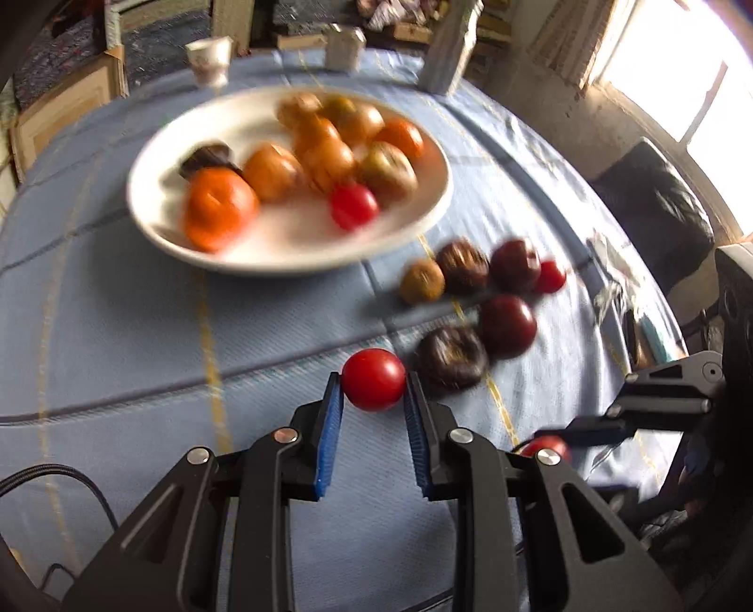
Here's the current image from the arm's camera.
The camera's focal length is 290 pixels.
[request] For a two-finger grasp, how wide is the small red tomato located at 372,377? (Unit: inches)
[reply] 1.0 in
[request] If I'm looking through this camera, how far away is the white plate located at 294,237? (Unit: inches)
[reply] 7.0 in
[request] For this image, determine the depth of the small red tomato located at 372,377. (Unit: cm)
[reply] 11.1 cm
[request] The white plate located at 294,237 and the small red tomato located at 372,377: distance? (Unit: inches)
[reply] 4.4 in
